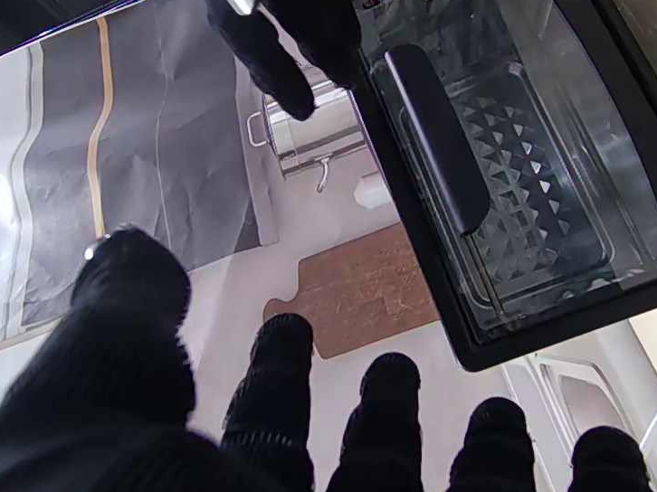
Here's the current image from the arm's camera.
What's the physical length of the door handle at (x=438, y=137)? about 12.8 centimeters
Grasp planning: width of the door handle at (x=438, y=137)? about 2.8 centimeters
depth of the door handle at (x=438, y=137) about 30.5 centimeters
